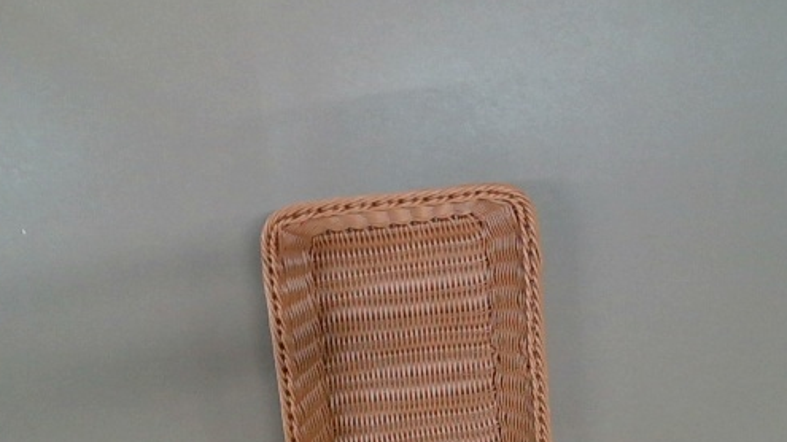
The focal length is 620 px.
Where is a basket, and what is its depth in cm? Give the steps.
Location: (406, 294)
Opposite edges: (281, 384), (542, 358)
Apparent size = √((542 - 281)² + (384 - 358)²) = 262 px
True size ≈ 23.8 cm
Distance from the camera = focal length × true size / apparent size = 620 × 23.8 / 262 = 56.3 cm
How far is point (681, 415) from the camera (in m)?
0.623
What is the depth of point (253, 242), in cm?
60.2
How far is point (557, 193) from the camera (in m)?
0.594
